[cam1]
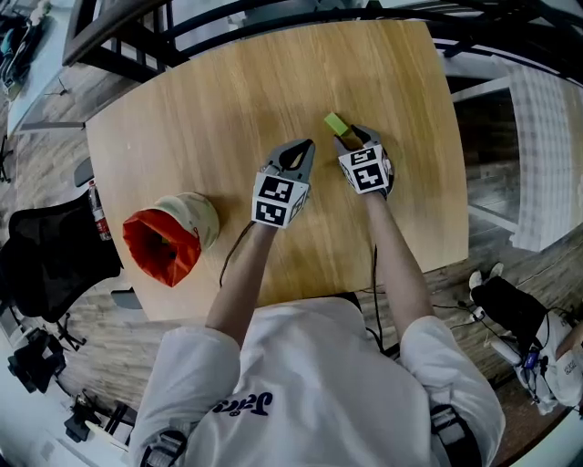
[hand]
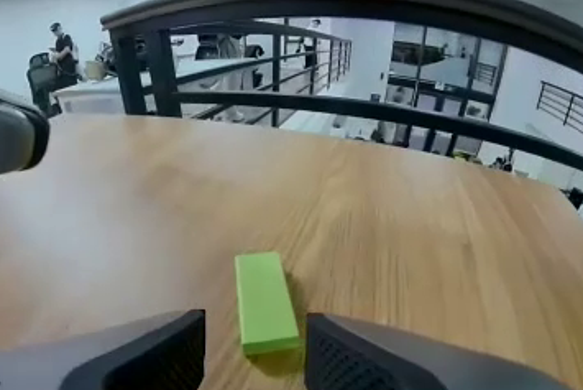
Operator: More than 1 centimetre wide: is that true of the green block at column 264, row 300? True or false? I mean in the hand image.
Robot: true
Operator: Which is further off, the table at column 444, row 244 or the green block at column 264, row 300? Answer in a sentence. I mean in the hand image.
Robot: Given the table at column 444, row 244 and the green block at column 264, row 300, the farther one from the lens is the table.
